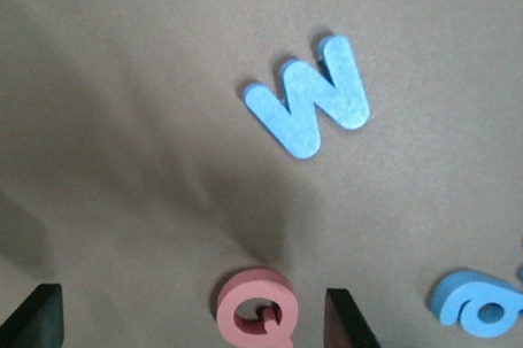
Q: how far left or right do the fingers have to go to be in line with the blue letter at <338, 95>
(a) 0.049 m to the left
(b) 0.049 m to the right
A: (b) 0.049 m to the right
